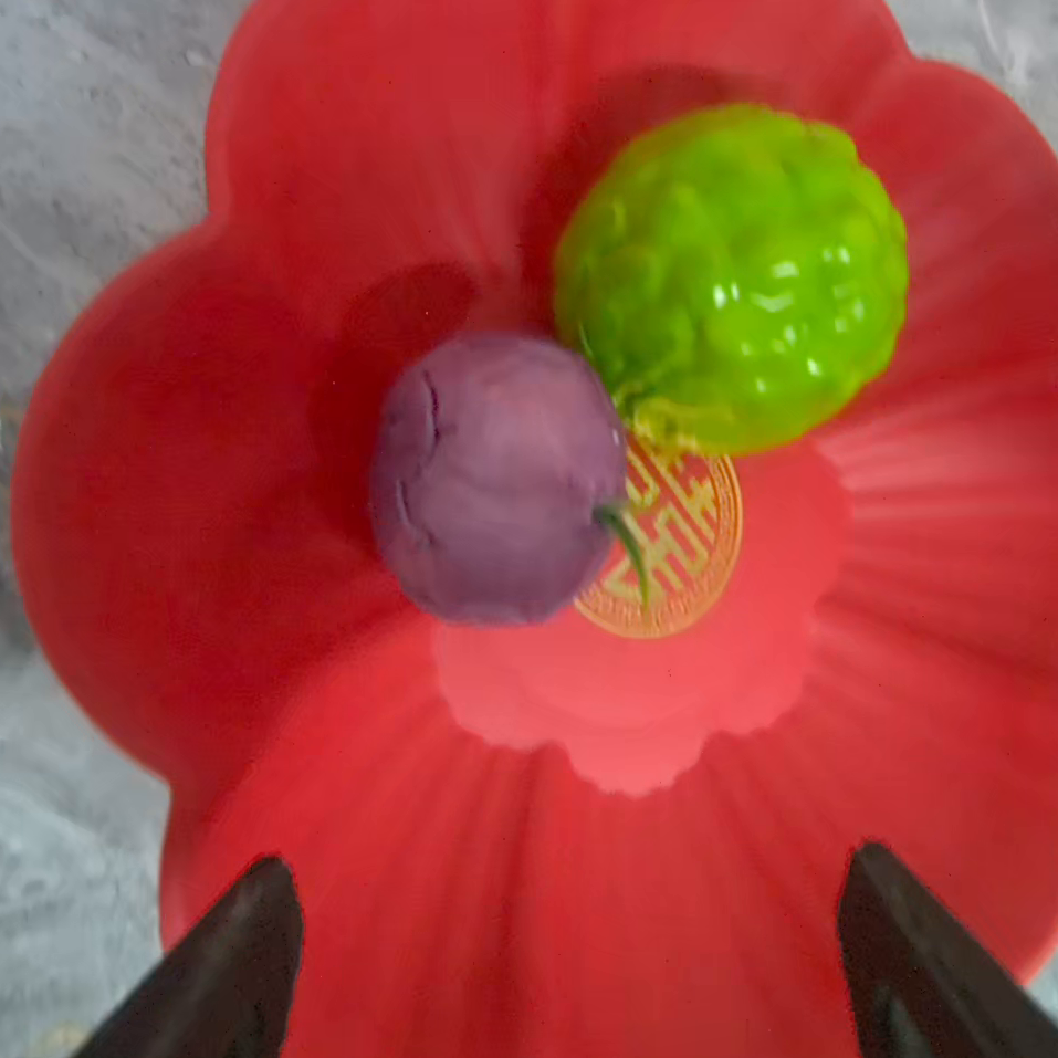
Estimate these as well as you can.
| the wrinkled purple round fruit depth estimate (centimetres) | 13.5 |
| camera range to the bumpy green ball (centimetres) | 14.0 |
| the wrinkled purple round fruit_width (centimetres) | 4.9 |
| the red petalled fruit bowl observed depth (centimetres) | 18.7 |
